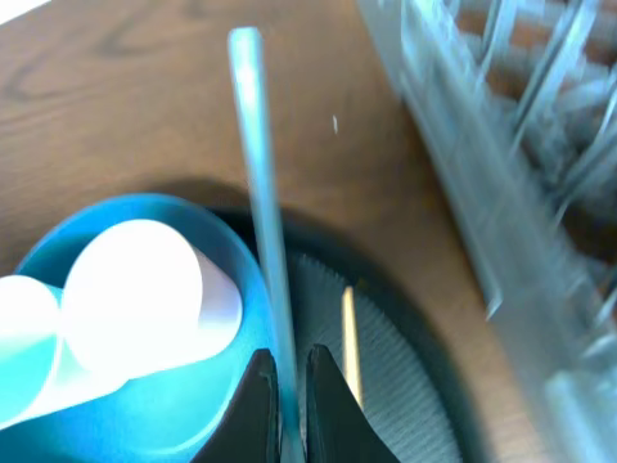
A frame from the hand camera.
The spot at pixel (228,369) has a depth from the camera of 267 millimeters.
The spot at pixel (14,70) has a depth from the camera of 421 millimeters.
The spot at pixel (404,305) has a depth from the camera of 262 millimeters.
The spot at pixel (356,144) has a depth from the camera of 305 millimeters.
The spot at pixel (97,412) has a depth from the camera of 276 millimeters.
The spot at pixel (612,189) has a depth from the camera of 253 millimeters.
